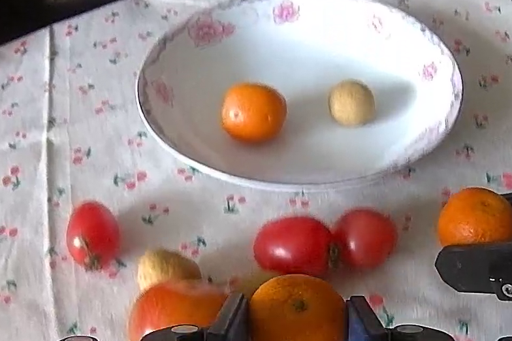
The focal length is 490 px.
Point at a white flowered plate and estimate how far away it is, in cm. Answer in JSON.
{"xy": [296, 44], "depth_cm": 32.2}
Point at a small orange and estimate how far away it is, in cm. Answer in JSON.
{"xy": [296, 315], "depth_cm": 14.0}
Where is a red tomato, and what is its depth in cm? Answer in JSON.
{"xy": [93, 229], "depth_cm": 20.8}
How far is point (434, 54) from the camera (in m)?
0.280
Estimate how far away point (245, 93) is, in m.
0.247
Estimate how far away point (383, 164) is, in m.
0.243
